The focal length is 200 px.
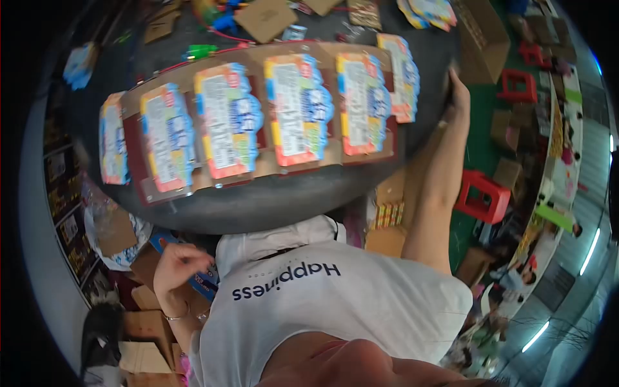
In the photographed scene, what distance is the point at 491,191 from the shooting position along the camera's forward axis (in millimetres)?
1135

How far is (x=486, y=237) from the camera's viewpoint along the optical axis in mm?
1822

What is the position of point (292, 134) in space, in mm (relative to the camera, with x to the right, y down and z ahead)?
(-40, -78, 246)

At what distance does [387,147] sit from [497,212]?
5.096ft

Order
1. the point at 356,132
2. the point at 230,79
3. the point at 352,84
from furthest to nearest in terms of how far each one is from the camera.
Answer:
the point at 356,132, the point at 352,84, the point at 230,79

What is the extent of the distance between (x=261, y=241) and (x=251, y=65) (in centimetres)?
31.9

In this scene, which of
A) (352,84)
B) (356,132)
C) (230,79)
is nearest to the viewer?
(230,79)

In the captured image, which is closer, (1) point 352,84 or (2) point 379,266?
(1) point 352,84

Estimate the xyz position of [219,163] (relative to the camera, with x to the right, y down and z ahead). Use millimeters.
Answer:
(-137, -41, 233)

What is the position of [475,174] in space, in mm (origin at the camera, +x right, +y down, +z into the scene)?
(1225, -167, 1248)

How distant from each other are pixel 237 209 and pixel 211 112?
0.177 meters

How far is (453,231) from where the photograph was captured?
6.011ft

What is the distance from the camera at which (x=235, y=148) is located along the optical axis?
23.2 cm

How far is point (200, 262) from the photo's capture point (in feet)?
0.907

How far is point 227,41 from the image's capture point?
21.2 centimetres

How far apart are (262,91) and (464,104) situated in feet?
1.358

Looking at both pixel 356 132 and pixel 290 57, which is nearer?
pixel 290 57

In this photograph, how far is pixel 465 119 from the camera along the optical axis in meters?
0.330

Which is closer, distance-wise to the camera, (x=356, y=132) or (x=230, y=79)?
(x=230, y=79)

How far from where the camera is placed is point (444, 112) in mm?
364

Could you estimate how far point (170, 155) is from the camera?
207mm

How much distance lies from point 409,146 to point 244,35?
1.212 feet

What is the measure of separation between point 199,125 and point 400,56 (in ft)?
1.121
